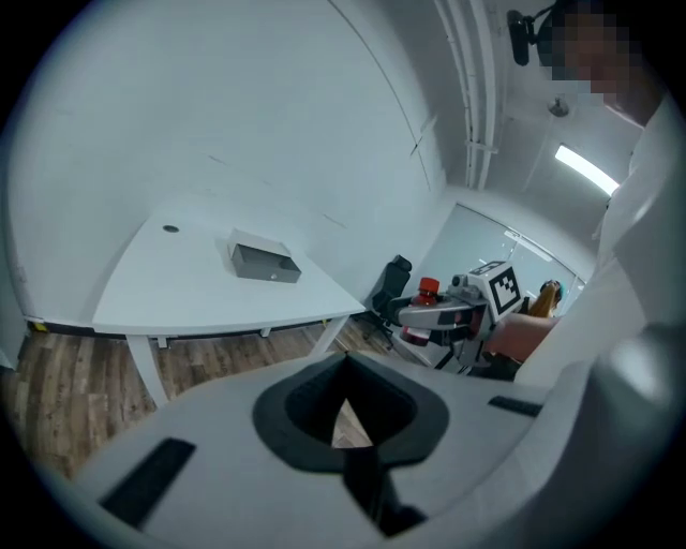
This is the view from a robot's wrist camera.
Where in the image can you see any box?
(265, 261)

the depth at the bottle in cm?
About 22.7 cm

